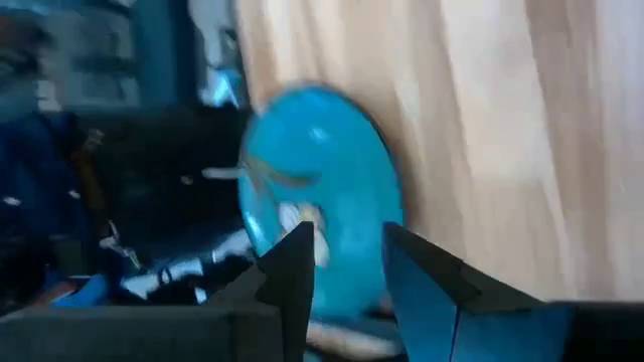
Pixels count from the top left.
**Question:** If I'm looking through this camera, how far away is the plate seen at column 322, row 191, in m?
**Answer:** 0.316 metres

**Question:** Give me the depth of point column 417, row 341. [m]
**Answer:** 0.078 metres

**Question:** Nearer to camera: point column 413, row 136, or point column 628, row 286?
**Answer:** Point column 628, row 286

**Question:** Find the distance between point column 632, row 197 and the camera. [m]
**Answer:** 0.162 metres

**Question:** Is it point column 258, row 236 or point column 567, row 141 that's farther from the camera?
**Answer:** Point column 258, row 236

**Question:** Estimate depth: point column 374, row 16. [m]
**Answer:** 0.257 metres

